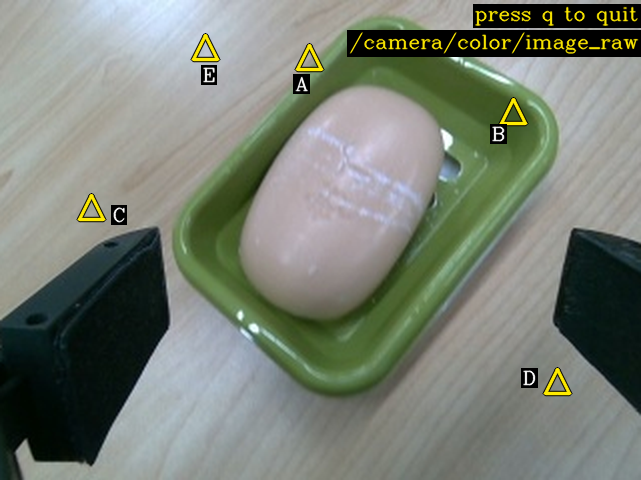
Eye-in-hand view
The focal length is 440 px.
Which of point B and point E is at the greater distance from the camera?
point E
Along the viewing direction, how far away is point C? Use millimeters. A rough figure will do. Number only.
205
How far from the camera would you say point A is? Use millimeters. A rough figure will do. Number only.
212
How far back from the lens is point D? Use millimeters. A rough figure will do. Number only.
161
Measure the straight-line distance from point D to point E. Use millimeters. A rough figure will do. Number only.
219
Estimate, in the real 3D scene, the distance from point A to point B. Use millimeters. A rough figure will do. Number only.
102
